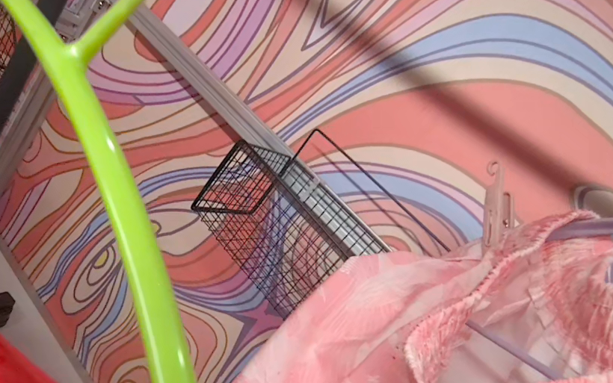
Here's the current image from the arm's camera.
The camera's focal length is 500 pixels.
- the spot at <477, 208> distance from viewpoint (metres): 0.625
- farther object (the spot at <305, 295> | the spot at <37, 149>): spot at <37, 149>
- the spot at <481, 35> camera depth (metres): 0.641
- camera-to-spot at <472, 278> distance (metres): 0.415
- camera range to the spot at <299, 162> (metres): 0.650
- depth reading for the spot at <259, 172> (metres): 0.718
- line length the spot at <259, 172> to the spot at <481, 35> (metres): 0.305
